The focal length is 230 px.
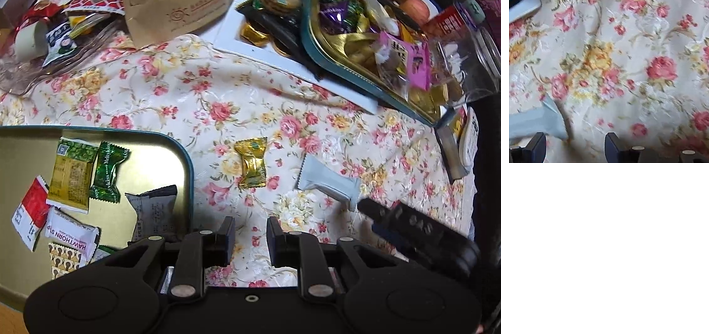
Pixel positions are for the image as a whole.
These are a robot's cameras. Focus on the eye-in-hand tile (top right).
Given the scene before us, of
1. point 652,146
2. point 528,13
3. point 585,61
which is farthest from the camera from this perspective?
point 528,13

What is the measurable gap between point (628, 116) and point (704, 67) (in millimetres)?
80

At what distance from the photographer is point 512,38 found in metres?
0.241

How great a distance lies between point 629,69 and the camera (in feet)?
0.663

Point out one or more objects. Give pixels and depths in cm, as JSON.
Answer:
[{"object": "grey-blue packet", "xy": [530, 122], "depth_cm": 19.0}]

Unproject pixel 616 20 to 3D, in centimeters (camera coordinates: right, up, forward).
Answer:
(0.8, 5.8, 21.8)

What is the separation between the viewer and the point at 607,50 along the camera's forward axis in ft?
0.707

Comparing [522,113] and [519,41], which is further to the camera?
[519,41]

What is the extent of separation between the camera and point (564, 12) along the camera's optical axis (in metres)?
0.225

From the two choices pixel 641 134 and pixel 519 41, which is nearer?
pixel 641 134

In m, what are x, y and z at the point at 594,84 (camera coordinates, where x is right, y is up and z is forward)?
(-0.013, -0.002, 0.210)

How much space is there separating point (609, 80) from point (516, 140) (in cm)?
10.5

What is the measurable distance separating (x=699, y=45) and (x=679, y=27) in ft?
0.081

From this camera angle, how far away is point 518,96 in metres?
0.221

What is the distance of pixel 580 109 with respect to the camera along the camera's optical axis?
20.6 centimetres

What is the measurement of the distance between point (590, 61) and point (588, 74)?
12mm

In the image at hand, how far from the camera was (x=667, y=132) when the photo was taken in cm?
18.7

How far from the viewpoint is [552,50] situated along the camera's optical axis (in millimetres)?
226
